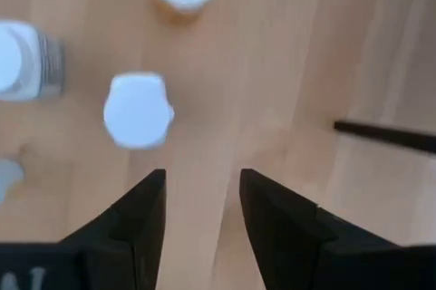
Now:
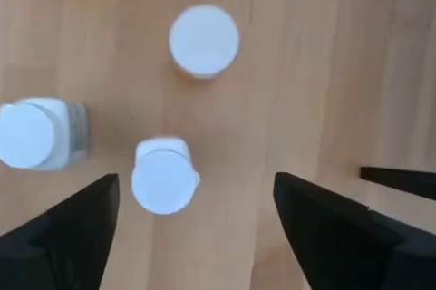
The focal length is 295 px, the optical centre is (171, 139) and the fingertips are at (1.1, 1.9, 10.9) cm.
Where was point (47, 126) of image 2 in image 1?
[14, 48]
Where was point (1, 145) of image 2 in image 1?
out of view
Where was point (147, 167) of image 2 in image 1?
[121, 98]
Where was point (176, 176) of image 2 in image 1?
[151, 109]
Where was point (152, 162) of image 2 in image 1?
[127, 93]
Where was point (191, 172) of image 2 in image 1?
[165, 106]
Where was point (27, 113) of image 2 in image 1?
out of view
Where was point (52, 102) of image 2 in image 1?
[20, 26]
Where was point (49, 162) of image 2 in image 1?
[16, 91]
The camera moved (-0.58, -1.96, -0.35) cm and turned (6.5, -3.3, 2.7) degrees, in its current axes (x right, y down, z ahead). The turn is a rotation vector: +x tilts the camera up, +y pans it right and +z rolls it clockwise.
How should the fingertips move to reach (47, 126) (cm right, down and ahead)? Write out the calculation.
Same point in image 1: (14, 48)
Lens distortion: small
Corrected for the turn = (14, 48) rotated by (-6.5, 3.3, -2.7) degrees = (36, 92)
Disparity in y = 92 - 126 = -34 px
Pixels from centre = 92 - 139 = -47 px
Depth = (focal length * move down - pixels from centre * move ahead) / disparity = (295 * (-1.96) - (-47) * (-0.35)) / (-34) = (-578.2 - 16.45) / (-34) = -594.65 / (-34) = 17.5 cm
Right of the camera = (x - centre x) * depth / focal length = (47 - 171) * 17.5 / 295 = -7.4 cm
Down from the camera = (y - centre y) * depth / focal length = (126 - 139) * 17.5 / 295 = -0.8 cm
Offset = (right, down, depth) - fingertips = (-7.4, -0.8, 17.5) - (1.1, 1.9, 10.9) = (-8.5, -2.7, 6.6) cm
Would closing now pinch that exact spot? no
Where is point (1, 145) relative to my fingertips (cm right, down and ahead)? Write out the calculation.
Same point in image 1: out of view, so can't triangulate
Depth: about 17.1 cm
Right of the camera: about -10.0 cm
Down from the camera: about 0.3 cm
Offset = (right, down, depth) - fingertips = (-10.0, 0.3, 17.1) - (1.1, 1.9, 10.9) = (-11.1, -1.6, 6.2) cm
Would closing now pinch that exact spot? no
